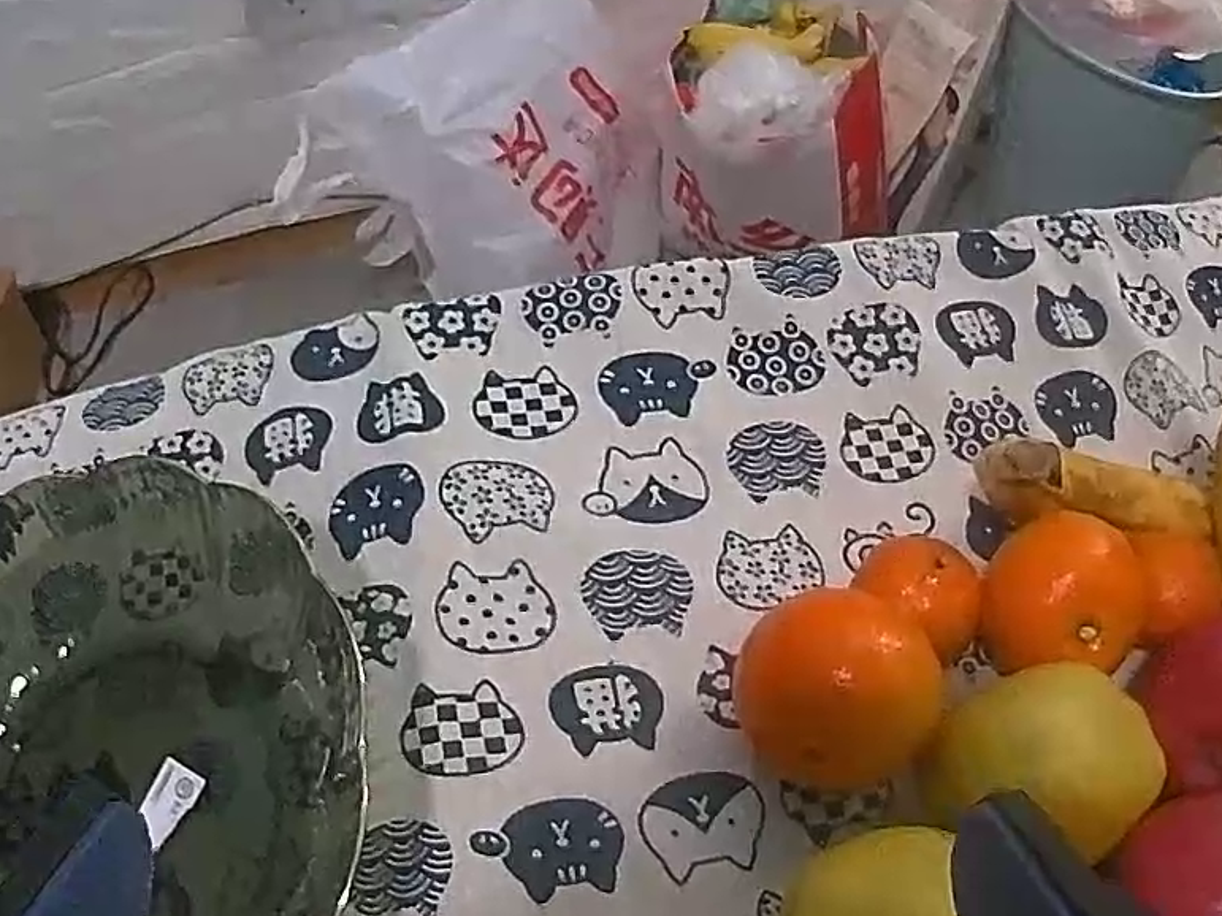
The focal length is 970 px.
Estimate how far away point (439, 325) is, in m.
0.402
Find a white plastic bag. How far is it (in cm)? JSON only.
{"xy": [493, 130], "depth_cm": 72.0}
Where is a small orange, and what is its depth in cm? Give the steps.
Position in the image: (837, 680)
Edge pixels: (774, 771), (894, 609)
Size in the image = sqrt((894 - 774)**2 + (771 - 609)**2) = 202 px
Actual size ~ 6.2 cm
Distance = focal length * actual size / size in the image = 970 * 6.2 / 202 = 29.8 cm
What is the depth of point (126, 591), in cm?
37.4
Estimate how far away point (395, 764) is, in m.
0.310
